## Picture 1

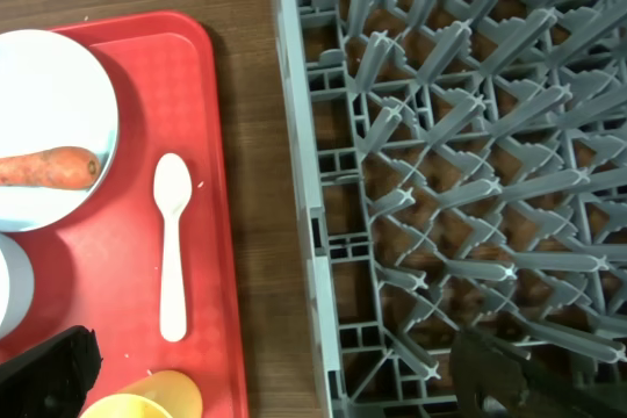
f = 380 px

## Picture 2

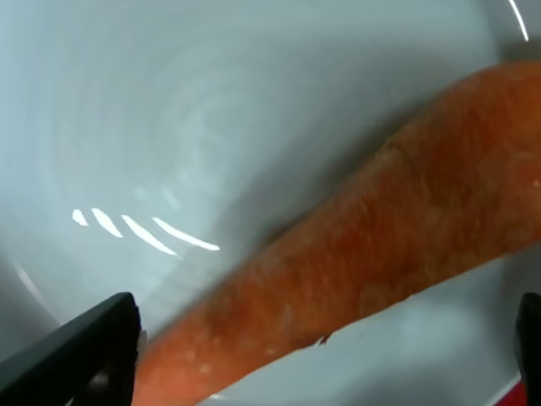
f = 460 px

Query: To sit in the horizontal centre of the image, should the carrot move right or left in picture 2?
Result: left
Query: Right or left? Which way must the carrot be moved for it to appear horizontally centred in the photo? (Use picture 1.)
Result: right
